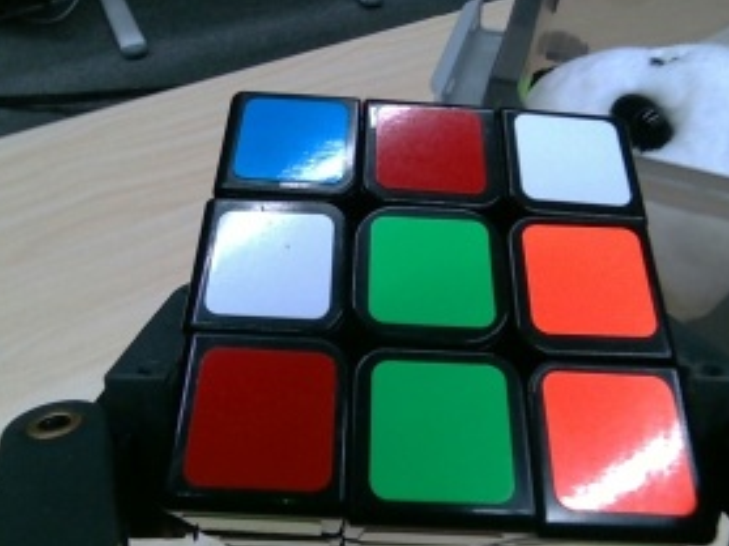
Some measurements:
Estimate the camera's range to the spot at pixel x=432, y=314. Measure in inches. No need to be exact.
3
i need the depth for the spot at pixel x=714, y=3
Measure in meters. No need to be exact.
0.27
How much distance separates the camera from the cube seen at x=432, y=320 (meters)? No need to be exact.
0.07
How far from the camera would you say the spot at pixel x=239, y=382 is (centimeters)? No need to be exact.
7
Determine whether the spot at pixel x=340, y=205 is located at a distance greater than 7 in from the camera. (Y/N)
N
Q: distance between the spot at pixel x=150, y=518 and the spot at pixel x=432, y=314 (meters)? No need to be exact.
0.04
